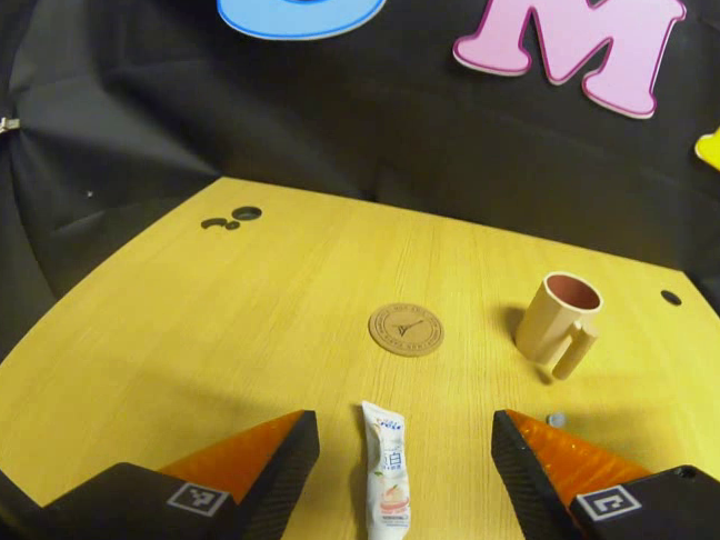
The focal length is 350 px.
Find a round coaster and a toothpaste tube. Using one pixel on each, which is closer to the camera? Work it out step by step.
Round coaster: pixel (403, 326), depth ≈ 42.7 cm
Toothpaste tube: pixel (389, 487), depth ≈ 22.3 cm
Compare the depths: 22.3 < 42.7
Answer: toothpaste tube
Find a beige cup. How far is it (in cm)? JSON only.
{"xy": [557, 322], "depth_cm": 37.8}
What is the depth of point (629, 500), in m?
0.063
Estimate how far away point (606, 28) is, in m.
0.377
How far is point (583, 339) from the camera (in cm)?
33.8
